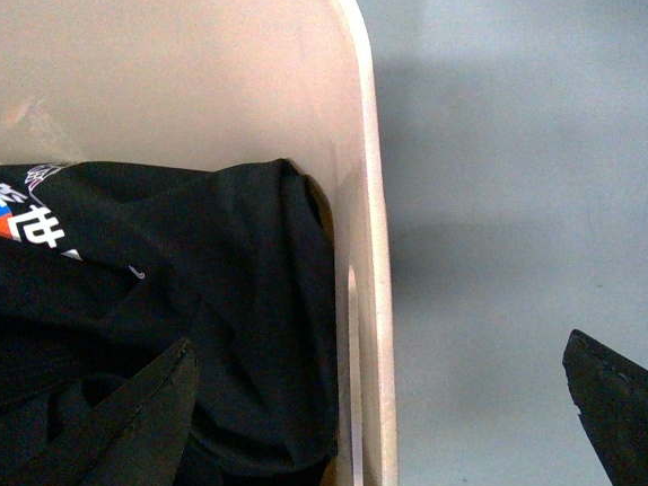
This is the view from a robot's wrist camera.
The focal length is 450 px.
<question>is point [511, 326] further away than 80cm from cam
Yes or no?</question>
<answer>No</answer>
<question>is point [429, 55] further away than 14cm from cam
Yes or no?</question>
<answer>Yes</answer>
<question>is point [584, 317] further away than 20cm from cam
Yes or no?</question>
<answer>Yes</answer>
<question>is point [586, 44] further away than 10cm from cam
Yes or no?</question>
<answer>Yes</answer>
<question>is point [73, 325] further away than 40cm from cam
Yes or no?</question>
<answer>No</answer>
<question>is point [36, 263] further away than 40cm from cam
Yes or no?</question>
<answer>No</answer>
